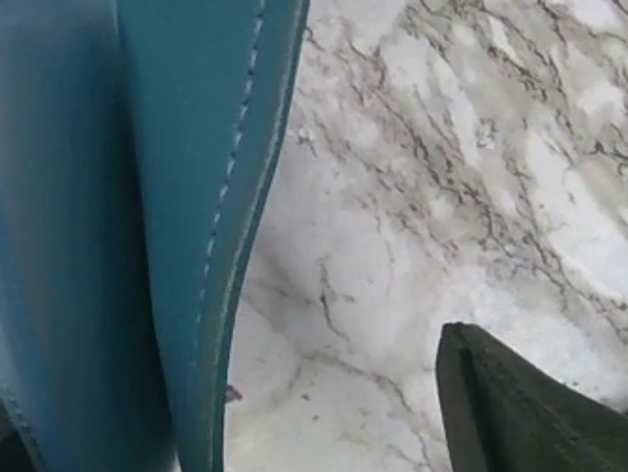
**Question:** How far back from the lens is the spot at (619,457)? A rough figure will do.
**Answer:** Approximately 79 mm

**Question:** How far back from the lens is the spot at (290,442)? A rough figure will do.
**Answer:** Approximately 287 mm

**Question:** How far back from the lens is the spot at (514,452)? A rough figure will do.
**Answer:** Approximately 100 mm

**Question:** How far back from the lens is the spot at (313,247)? A rough figure will do.
**Answer:** Approximately 286 mm

**Question:** How far back from the lens is the spot at (311,219)? A rough figure will do.
**Answer:** Approximately 286 mm

**Question:** How far back from the lens is the spot at (290,147)? A rough figure will do.
**Answer:** Approximately 287 mm

**Question:** What's the distance to the spot at (260,422) from the camera position? A rough figure will do.
**Answer:** Approximately 288 mm

